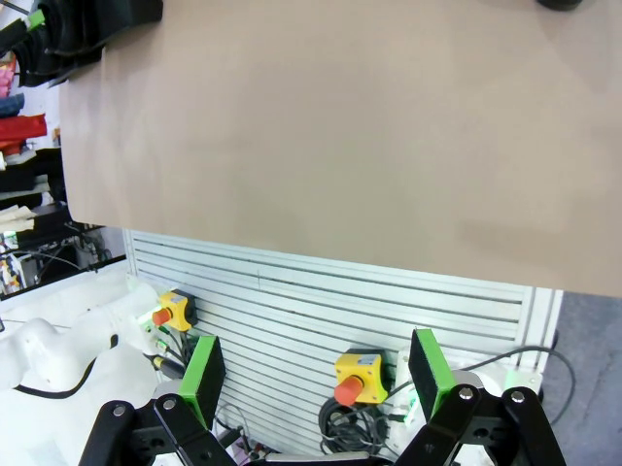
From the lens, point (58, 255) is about 116 inches away.
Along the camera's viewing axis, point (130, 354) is 42 inches out.
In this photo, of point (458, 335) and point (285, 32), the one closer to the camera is point (285, 32).
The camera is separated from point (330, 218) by 16 inches.
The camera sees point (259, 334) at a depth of 29 inches.
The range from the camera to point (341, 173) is 15 inches.
